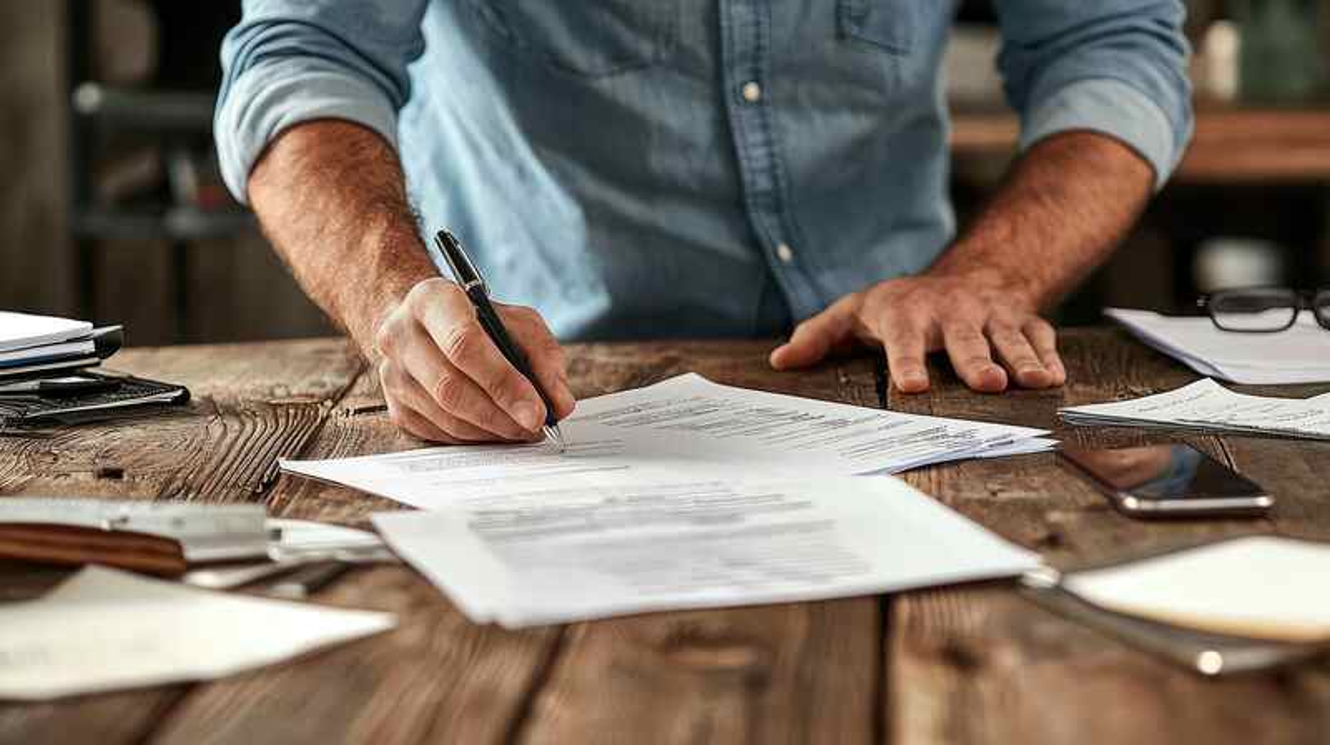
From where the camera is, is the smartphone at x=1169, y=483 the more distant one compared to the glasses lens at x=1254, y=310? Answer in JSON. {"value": false}
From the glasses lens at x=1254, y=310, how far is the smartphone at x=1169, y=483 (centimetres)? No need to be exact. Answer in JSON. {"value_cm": 50}
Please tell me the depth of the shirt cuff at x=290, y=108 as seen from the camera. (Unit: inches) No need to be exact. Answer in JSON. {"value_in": 68}
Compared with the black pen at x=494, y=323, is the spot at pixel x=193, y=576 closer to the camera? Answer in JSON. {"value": true}
